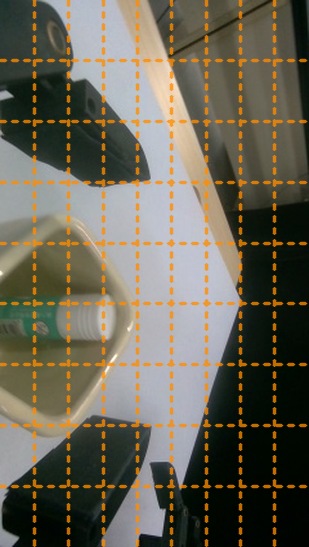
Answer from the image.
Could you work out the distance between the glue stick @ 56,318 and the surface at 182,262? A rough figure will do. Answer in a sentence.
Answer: The real-world distance between the glue stick @ 56,318 and the surface at 182,262 is approximately 27 centimeters.
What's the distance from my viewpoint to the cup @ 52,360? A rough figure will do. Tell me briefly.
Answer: The camera is separated from the cup @ 52,360 by 17 centimeters.
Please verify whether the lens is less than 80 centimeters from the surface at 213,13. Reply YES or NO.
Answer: NO
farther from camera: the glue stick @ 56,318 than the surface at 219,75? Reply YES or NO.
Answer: NO
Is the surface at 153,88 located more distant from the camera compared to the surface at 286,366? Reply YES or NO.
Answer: NO
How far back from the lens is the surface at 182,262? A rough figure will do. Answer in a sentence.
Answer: The estimated depth of the surface at 182,262 from the camera is 40 centimeters.
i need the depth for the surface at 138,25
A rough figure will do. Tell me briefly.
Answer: The camera depth at the surface at 138,25 is 34 centimeters.
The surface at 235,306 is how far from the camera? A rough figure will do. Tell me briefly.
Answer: The depth of the surface at 235,306 is 56 centimeters.
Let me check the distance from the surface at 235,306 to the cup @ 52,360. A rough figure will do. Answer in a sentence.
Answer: As the crow flies, the surface at 235,306 to the cup @ 52,360 is 45 centimeters.
